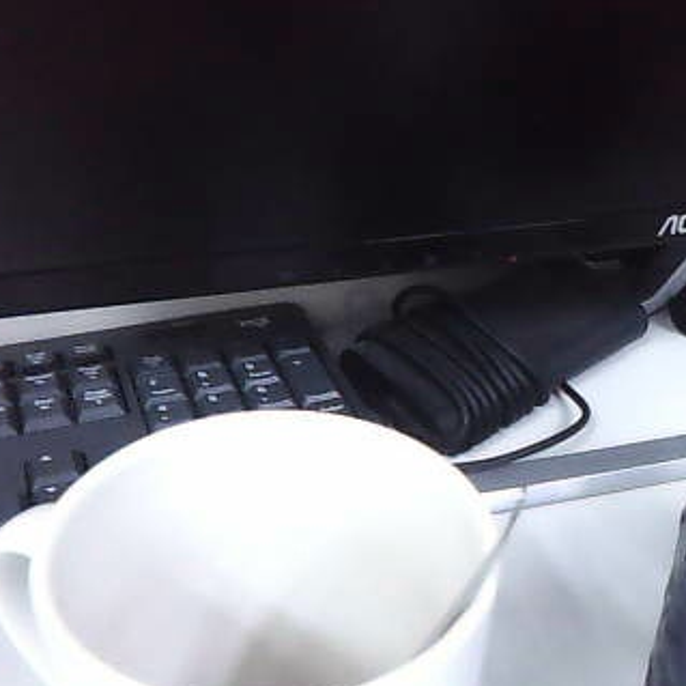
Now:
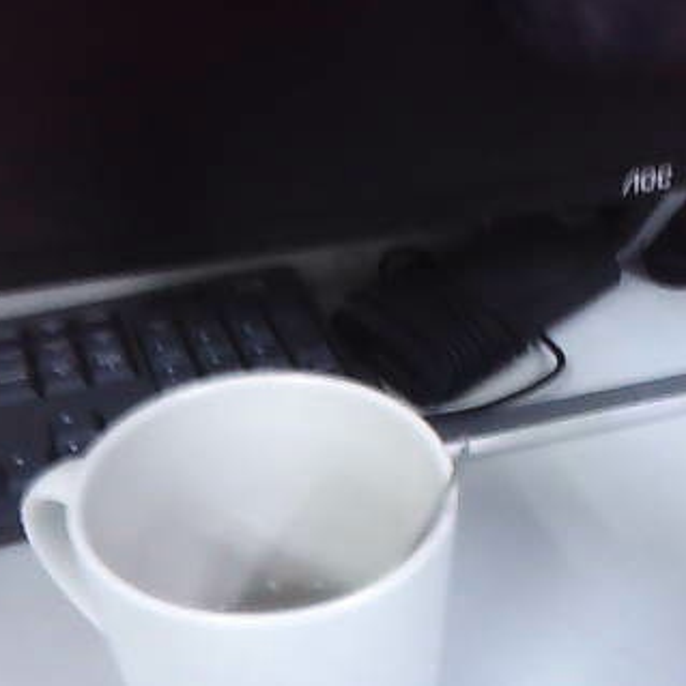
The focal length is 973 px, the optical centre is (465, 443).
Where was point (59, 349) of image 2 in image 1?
[42, 382]
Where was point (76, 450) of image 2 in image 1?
[53, 494]
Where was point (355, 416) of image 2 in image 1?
[376, 463]
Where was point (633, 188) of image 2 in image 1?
[670, 227]
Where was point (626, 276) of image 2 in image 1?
[653, 325]
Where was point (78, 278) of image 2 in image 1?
[66, 304]
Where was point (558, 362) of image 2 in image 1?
[581, 413]
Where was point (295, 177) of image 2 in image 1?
[310, 202]
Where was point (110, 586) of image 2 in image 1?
[75, 664]
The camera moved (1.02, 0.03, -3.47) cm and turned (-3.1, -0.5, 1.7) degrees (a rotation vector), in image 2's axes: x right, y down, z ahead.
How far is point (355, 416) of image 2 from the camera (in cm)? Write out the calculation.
Match in image 1: (376, 463)
Lens distortion: small
With the camera's turn undone = (376, 463) rotated by (3.1, 0.5, -1.7) degrees = (384, 413)
Disparity in x = 384 - 355 = 29 px
Pixels from centre = 384 - 465 = -81 px
Depth = (focal length × move right - pixels from centre × move ahead) / disparity = (973 × 1.02 - (-81) × (-3.47)) / 29 = (992.46 - 281.07) / 29 = 711.39 / 29 = 24.5 cm
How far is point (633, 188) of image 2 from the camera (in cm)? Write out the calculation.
Match in image 1: (670, 227)
Lens distortion: small
With the camera's turn undone = (670, 227) rotated by (3.1, 0.5, -1.7) degrees = (674, 164)
Disparity in x = 674 - 633 = 41 px
Pixels from centre = 674 - 465 = 209 px
Depth = (focal length × move right - pixels from centre × move ahead) / disparity = (973 × 1.02 - 209 × (-3.47)) / 41 = (992.46 - (-725.23)) / 41 = 1717.69 / 41 = 41.9 cm
